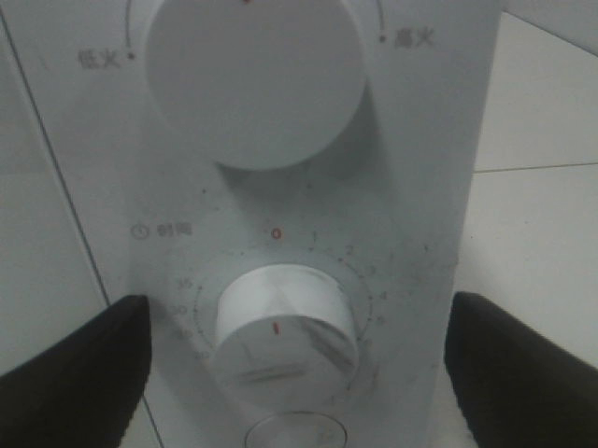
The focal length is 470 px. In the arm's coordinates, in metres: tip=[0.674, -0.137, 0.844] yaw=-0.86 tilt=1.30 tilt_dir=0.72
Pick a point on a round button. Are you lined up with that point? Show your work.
Round button: at (258, 79)
Where the gripper would land if lowered vertically: (299, 327)
Error right in the picture: about -0.007 m
Error up in the picture: about -0.004 m
Picture right, in the arm's axes = (cos(yaw), sin(yaw)) = (cos(-0.86), sin(-0.86)) = (0.652, -0.758)
Picture up, in the arm's axes = (-sin(yaw), cos(yaw)) = (0.758, 0.652)
Move = error right * picture right + error up * picture up = -0.007 * (0.652, -0.758) + (-0.004) * (0.758, 0.652) = (-0.008, 0.003) m
Target = tip + move = (0.674, -0.137) + (-0.008, 0.003) = (0.666, -0.134) m
Distance to move = sqrt((-0.008)^2 + 0.003^2) = 0.009 m
Lined up (within 0.02 m)? 0.009 < 0.02, so yes
